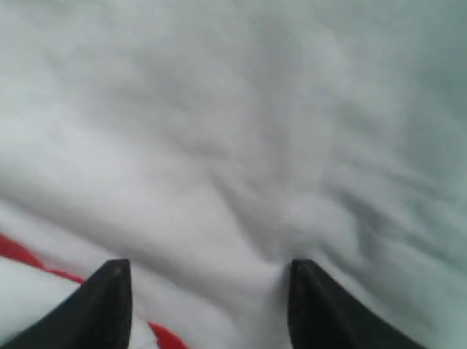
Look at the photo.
Q1. How long is a straight line from the fingertips to the white T-shirt at (x=218, y=122) (inches)?
A1. 1.9

